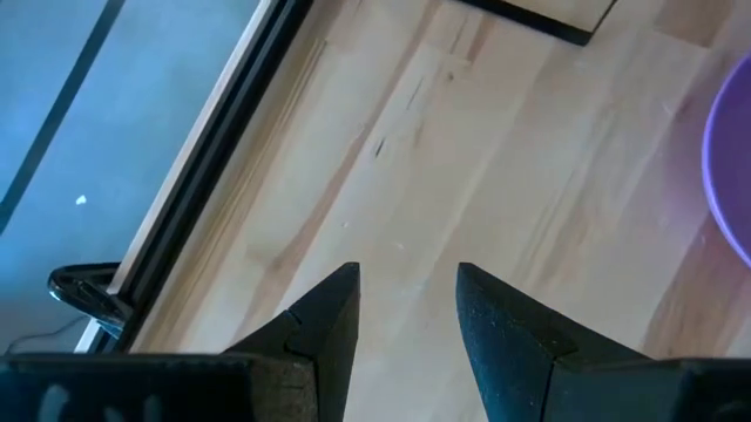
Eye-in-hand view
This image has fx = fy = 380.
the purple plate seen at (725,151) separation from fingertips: 24.3 cm
